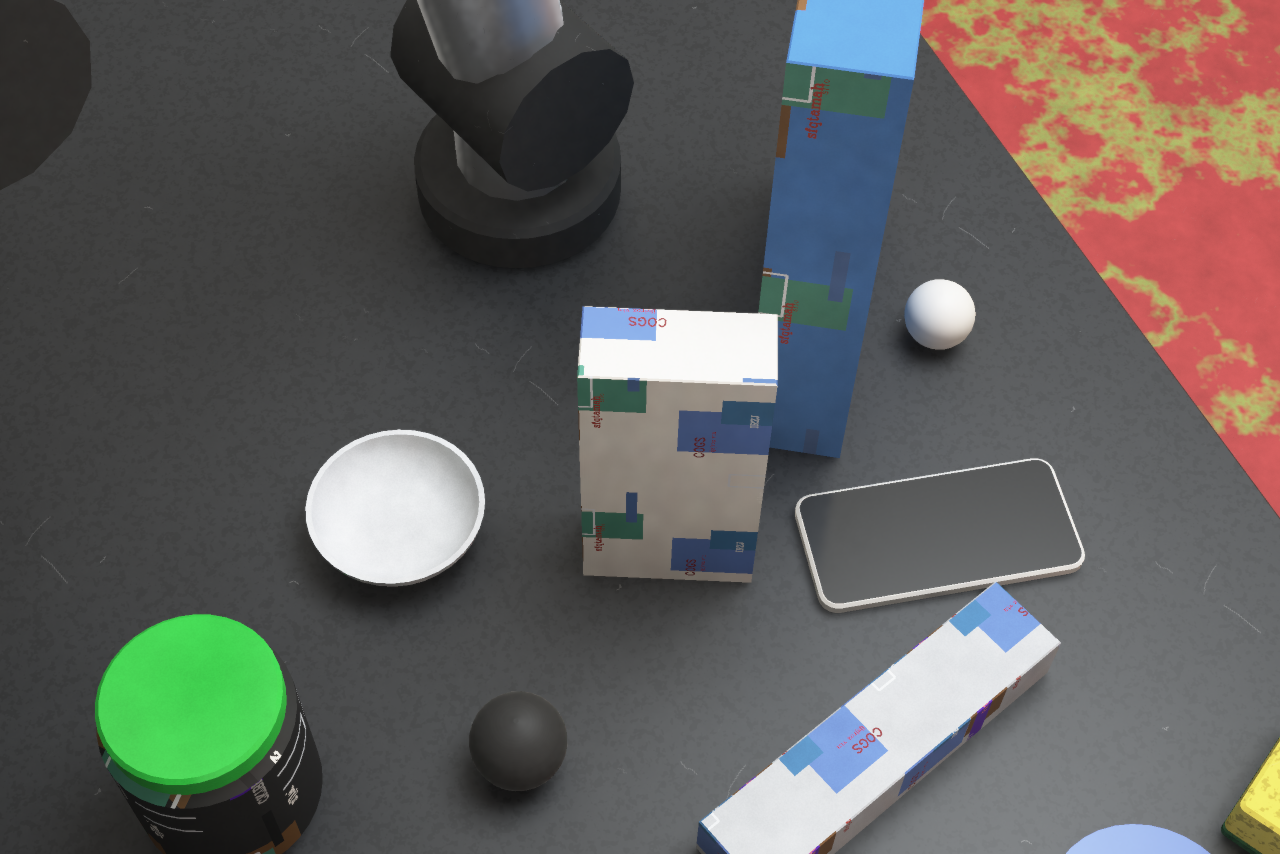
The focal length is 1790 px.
How far does point (213, 70) lie from the point of view of this shot? Report lengths in cm. Tell me briefly.
114.5 cm or so.
Which is the closer of the two, the box at (832, 203) or the phone at (937, 535)? Tell me briefly.
I'd say the box.
Is point (873, 715) nearer to the point the photo was taken from than point (1101, 195)?
yes
Roughly how far is the phone at (937, 535) from the ball at (939, 314) in the actual scene? Report lengths in cm. Tell me briefly.
Best guess: 12.9 cm.
Is point (475, 485) out past 50 cm from the camera?
yes
